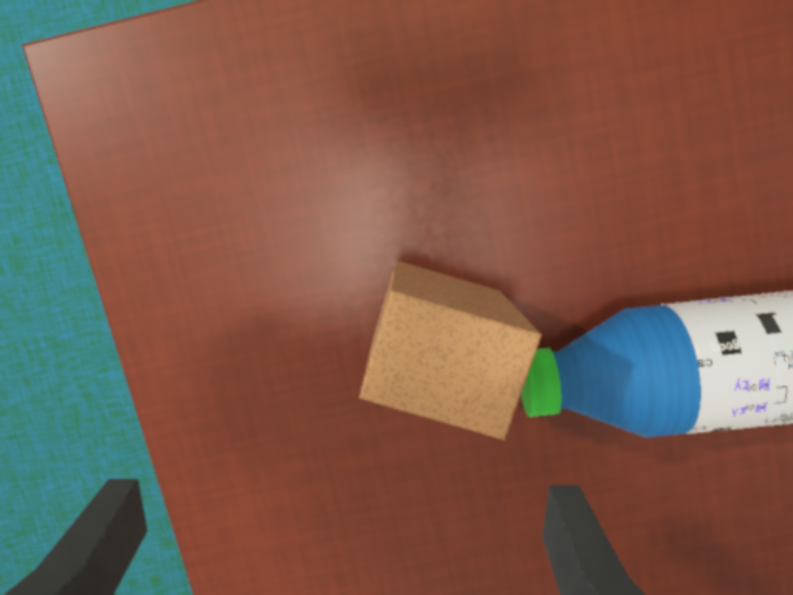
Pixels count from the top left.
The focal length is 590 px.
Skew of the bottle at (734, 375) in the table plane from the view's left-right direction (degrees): 7
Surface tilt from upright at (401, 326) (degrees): 90
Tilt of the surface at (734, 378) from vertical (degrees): 84
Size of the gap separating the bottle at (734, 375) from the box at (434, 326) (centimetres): 1.3
